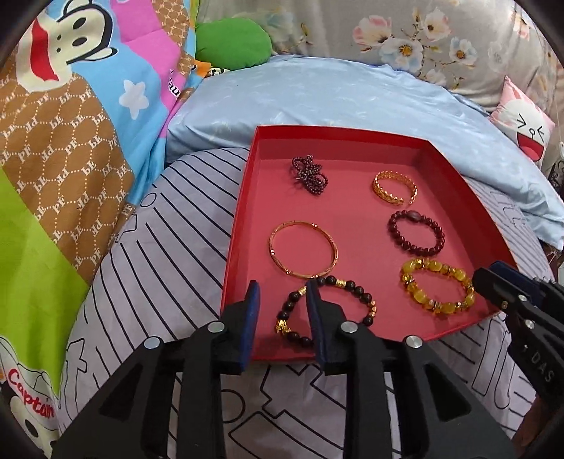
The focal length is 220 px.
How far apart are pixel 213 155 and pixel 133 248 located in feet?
0.555

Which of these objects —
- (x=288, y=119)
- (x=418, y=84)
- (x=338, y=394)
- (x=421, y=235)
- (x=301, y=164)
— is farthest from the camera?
(x=418, y=84)

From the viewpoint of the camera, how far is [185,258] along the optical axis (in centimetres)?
17.7

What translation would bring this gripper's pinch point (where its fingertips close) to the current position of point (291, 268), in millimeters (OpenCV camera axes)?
(8, -4, 40)

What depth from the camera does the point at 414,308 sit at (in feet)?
0.466

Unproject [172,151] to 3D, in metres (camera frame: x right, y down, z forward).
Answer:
(-0.179, -0.128, 0.306)

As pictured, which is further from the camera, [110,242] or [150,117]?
[150,117]

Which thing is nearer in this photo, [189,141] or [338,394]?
[338,394]

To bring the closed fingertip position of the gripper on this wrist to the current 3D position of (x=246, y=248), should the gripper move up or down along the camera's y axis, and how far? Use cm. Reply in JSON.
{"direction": "up", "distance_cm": 2.0}

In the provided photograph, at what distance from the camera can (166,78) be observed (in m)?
0.273

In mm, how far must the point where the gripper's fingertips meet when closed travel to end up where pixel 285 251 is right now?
54

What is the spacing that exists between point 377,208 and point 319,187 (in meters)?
0.067

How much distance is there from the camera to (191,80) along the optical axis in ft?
1.422

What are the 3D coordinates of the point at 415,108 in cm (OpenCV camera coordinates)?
(32.1, -29.2, 39.0)

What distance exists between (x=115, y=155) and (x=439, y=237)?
0.376 meters

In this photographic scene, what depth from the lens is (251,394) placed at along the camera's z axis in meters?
0.109

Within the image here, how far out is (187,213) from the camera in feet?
0.700

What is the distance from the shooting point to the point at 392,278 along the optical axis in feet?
0.531

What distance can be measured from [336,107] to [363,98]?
0.413ft

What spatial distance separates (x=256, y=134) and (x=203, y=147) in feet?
0.406

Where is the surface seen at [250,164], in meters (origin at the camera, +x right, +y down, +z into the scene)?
(-0.029, -0.060, 0.192)

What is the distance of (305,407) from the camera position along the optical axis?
0.103m

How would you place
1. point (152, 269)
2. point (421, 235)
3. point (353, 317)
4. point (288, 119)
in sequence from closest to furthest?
point (353, 317)
point (152, 269)
point (421, 235)
point (288, 119)

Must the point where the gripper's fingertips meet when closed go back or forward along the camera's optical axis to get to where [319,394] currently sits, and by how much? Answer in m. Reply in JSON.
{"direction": "back", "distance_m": 0.022}

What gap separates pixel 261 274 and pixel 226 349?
0.099m

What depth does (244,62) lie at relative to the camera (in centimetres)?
62.9

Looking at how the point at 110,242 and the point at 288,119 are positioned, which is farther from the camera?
the point at 288,119
